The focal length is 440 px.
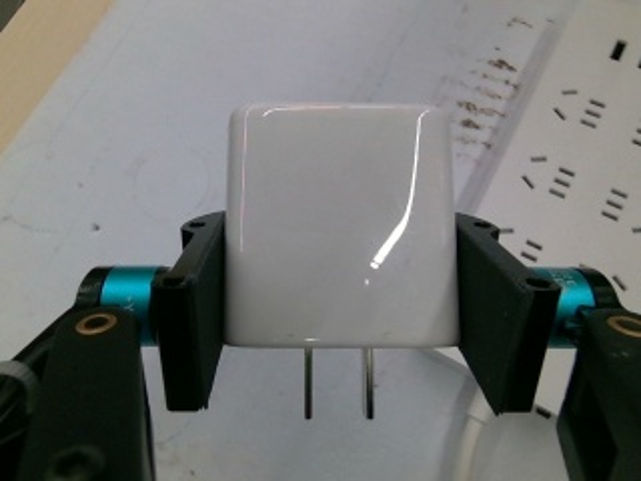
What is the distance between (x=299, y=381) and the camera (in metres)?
0.229

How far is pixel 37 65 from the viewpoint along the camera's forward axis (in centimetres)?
31.9

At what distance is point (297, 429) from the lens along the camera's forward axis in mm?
223

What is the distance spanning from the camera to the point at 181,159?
0.882ft

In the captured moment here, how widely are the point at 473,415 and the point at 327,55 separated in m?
0.225

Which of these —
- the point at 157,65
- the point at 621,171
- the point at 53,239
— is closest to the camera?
the point at 621,171

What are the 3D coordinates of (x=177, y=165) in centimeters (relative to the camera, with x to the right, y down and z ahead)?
(-9.0, -4.7, 26.8)

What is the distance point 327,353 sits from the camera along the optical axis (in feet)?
0.763

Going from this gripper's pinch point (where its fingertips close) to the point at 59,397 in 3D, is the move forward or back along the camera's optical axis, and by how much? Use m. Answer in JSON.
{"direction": "back", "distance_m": 0.061}

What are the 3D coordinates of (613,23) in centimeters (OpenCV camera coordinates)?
(15.7, -11.7, 24.0)

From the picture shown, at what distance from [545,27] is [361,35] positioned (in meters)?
0.113

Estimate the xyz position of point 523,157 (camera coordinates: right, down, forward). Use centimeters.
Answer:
(10.2, -4.2, 22.4)

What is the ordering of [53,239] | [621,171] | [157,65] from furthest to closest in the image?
[157,65] > [53,239] > [621,171]

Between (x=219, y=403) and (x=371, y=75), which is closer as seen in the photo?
(x=219, y=403)

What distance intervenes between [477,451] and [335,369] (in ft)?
0.258

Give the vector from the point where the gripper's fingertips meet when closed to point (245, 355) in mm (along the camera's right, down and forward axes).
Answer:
(-44, 55, 121)

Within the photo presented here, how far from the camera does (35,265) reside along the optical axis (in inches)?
10.09

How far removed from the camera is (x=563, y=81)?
0.234 meters

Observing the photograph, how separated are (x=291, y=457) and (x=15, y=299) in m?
0.188

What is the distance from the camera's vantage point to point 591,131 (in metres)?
0.225

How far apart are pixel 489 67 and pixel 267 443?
0.253 meters

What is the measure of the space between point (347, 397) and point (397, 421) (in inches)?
1.08

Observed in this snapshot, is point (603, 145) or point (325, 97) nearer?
point (603, 145)

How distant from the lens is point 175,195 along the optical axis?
0.861 feet

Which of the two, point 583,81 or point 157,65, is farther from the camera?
point 157,65

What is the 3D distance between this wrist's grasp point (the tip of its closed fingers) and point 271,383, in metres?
0.138

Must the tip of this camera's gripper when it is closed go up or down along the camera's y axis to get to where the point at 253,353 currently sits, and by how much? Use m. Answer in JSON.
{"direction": "down", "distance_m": 0.054}
